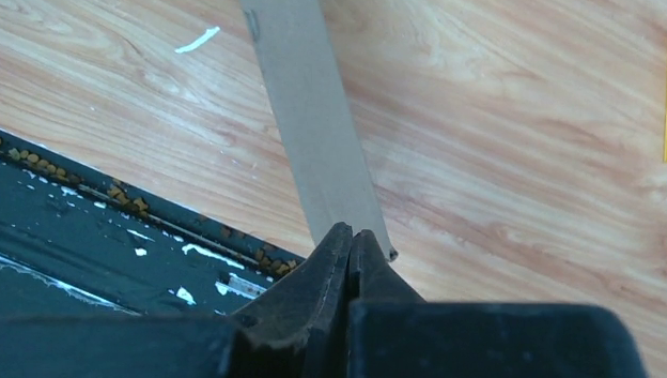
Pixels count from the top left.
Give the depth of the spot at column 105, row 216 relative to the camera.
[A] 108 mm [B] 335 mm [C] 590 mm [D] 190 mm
[B] 335 mm
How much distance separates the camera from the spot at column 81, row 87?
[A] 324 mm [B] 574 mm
[A] 324 mm
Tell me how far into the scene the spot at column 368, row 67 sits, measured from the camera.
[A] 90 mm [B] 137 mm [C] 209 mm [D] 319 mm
[D] 319 mm
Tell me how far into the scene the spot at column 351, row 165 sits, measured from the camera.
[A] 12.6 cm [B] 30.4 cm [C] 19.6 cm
[C] 19.6 cm
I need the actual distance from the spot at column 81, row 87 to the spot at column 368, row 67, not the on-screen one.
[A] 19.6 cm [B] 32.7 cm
[A] 19.6 cm
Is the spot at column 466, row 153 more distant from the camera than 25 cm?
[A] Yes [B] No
[A] Yes
